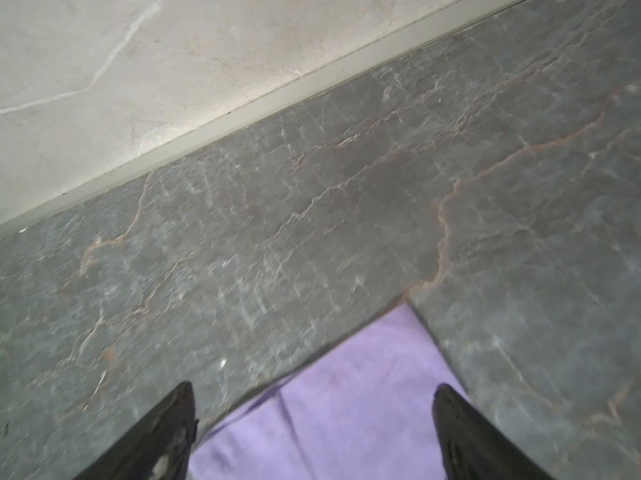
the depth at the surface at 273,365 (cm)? 18 cm.
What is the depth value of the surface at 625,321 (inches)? 5 in.
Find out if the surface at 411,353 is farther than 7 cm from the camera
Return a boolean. True
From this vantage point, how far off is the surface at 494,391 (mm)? 145 mm.
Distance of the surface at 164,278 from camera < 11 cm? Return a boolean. False
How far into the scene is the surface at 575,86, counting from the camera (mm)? 160 mm.
